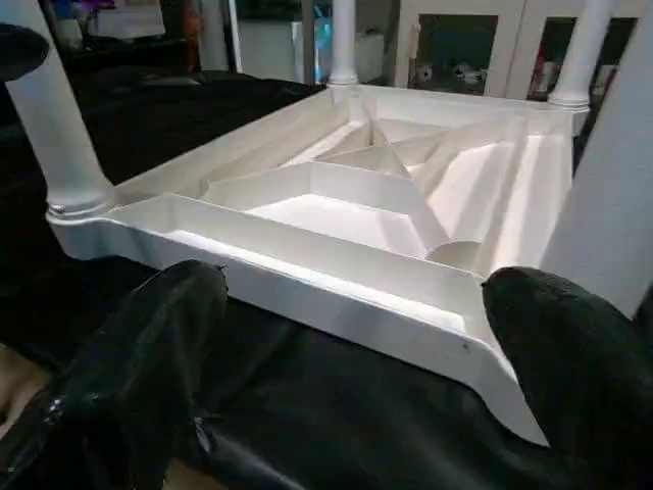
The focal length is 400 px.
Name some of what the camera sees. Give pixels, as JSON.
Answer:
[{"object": "corner socket", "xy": [79, 231]}]

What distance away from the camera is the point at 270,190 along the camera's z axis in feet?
1.25
